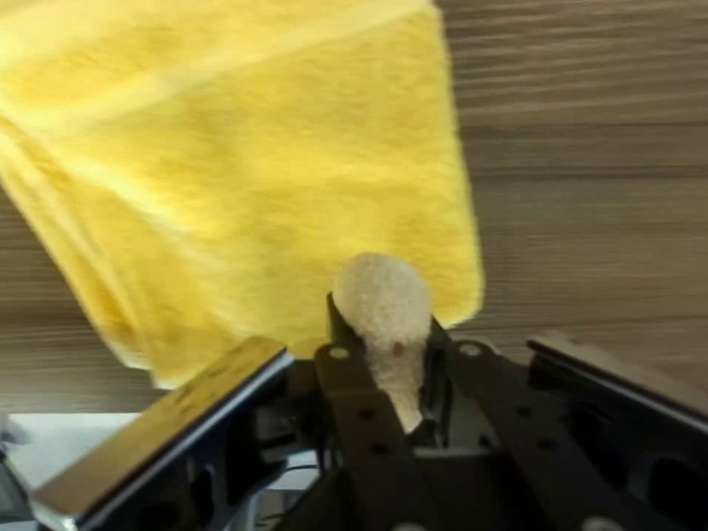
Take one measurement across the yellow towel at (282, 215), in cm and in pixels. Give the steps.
Physical span: about 19.1 cm
Opposite edges: (23, 215), (474, 215)
Apparent span = 474 - 23 = 451 px
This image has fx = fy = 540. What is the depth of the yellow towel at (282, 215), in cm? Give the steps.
Depth = focal length * physical span / apparent span = 540 * 19.1 / 451 = 22.9 cm
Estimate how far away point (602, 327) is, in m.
0.262
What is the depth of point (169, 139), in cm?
20.6
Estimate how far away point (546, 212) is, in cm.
22.7
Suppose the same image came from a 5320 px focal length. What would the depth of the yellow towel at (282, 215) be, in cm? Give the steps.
Depth = focal length * physical span / apparent span = 5320 * 19.1 / 451 = 225.3 cm
